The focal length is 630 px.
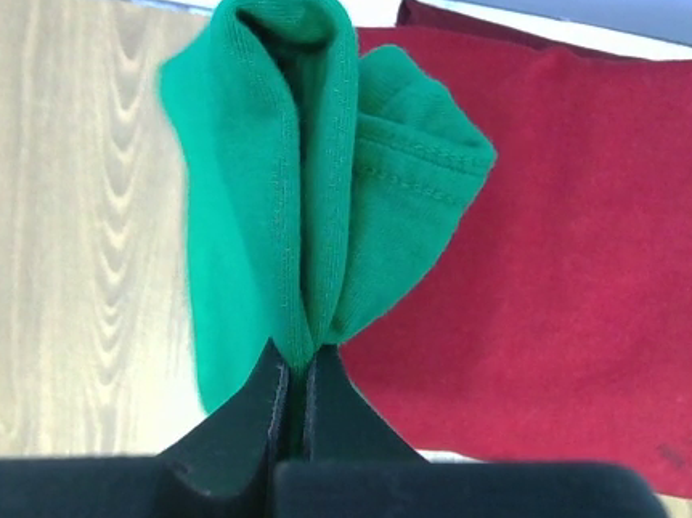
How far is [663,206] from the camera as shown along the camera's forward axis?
12.08 inches

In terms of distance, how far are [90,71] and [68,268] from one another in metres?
0.115

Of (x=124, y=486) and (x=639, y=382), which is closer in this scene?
(x=124, y=486)

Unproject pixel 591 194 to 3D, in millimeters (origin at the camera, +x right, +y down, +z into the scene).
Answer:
(117, -31, 303)

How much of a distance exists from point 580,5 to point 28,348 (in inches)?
14.96

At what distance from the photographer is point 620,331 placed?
31.0 cm

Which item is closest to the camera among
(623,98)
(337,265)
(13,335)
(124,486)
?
(124,486)

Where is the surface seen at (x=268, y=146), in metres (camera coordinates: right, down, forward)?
(-0.016, -0.023, 0.130)

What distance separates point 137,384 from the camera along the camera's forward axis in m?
0.384

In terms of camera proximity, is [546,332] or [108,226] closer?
[546,332]

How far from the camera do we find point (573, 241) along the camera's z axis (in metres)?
0.306

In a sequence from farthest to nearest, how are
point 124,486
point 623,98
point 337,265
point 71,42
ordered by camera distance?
point 71,42
point 623,98
point 337,265
point 124,486

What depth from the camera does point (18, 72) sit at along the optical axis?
35.1cm

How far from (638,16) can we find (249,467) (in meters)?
0.362

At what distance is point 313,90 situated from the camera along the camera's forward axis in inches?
5.27

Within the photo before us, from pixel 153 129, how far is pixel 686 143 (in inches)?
10.90

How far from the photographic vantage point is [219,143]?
0.136m

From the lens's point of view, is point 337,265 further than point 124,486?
Yes

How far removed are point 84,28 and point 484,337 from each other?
27.3 centimetres

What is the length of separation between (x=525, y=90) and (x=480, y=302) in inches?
4.05

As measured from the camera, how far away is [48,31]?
1.137 ft

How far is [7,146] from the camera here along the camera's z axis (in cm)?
35.9

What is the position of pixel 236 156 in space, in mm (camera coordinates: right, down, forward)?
(-23, -22, 134)
